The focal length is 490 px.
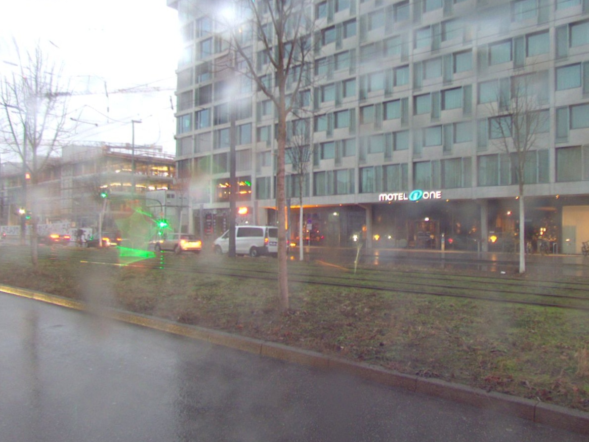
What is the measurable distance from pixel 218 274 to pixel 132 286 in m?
3.17

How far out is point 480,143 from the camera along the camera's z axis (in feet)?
124

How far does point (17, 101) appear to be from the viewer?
47.4 feet

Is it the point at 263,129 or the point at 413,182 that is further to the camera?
the point at 263,129

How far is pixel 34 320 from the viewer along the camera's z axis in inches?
568

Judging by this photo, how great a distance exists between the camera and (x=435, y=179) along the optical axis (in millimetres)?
40302

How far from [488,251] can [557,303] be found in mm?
32707

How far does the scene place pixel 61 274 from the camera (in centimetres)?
1543

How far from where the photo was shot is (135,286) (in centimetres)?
1176

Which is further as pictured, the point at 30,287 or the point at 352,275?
the point at 352,275

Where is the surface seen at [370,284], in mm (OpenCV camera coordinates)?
(1796, 1450, 11521)

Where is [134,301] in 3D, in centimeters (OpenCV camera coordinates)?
(-287, 141, 903)

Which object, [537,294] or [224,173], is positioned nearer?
[537,294]

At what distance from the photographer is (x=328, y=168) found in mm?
48455

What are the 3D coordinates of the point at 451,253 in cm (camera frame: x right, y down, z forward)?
(1269, 257, 3919)

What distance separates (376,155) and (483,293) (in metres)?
35.6

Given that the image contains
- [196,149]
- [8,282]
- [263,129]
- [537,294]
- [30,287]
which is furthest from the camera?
[196,149]

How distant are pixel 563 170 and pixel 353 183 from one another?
2113cm

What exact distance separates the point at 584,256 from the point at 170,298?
31973 mm

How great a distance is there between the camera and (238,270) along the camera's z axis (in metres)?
16.3

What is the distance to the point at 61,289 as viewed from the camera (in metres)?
11.0

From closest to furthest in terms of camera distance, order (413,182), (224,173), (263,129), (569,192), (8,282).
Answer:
(8,282) → (569,192) → (413,182) → (263,129) → (224,173)

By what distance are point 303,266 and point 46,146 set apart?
30.7 ft
